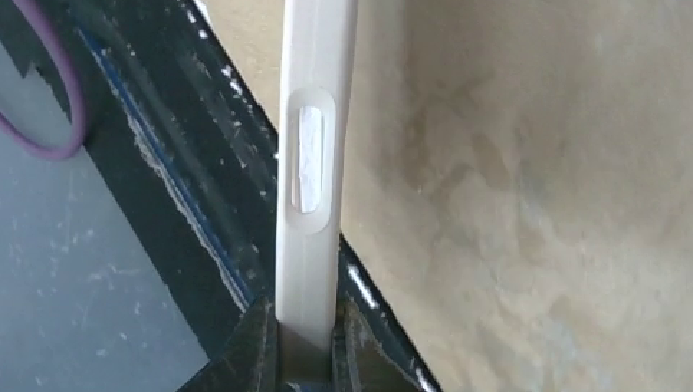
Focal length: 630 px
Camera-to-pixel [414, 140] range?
20.2 cm
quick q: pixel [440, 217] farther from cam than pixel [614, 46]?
Yes
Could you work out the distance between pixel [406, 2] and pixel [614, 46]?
6.1 cm
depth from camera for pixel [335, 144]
11.3 cm
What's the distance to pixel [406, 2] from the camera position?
19.1 cm
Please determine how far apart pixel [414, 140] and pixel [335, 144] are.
9.2 cm
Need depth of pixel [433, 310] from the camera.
21.7 cm
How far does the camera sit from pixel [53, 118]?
32.3 cm
